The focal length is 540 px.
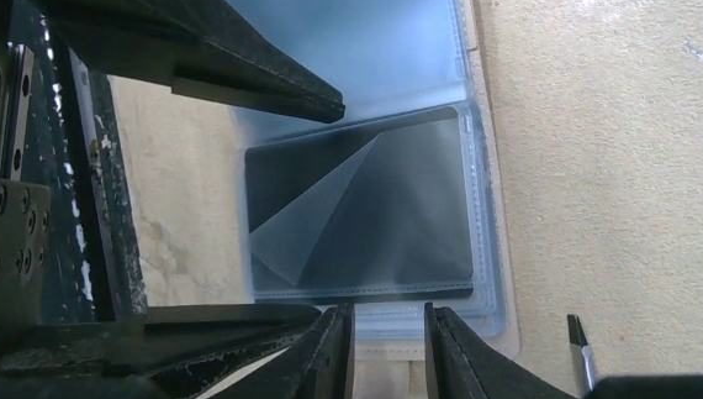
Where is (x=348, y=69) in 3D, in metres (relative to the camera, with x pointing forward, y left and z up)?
(0.188, 0.001, 0.045)

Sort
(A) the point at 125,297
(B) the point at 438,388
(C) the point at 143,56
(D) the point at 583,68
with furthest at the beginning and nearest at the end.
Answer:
(A) the point at 125,297 → (D) the point at 583,68 → (C) the point at 143,56 → (B) the point at 438,388

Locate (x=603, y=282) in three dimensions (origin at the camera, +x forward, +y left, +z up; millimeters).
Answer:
(158, -77, -25)

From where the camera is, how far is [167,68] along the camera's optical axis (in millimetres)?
141

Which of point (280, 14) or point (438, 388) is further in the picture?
point (280, 14)

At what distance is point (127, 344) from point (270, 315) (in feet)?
0.14

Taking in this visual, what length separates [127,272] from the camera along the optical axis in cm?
26.7

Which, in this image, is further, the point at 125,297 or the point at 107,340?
the point at 125,297

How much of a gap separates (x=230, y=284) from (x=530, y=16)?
160 millimetres

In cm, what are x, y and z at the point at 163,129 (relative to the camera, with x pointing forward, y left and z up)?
(24.8, 8.4, 3.2)

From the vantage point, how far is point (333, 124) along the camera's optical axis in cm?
19.0

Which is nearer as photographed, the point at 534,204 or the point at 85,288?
the point at 534,204

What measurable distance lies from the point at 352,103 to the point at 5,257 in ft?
0.36

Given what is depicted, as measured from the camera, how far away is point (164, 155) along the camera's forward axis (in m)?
0.25

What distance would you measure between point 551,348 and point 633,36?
9.9 cm

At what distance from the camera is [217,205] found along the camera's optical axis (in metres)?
0.23

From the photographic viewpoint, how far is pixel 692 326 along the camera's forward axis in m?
0.15

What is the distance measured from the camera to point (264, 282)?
0.20 m

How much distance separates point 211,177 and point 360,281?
92 mm

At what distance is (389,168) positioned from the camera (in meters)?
0.17

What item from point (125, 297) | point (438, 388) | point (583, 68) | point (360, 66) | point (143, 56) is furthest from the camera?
point (125, 297)

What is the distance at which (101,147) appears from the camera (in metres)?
0.27

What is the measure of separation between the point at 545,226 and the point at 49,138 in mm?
248
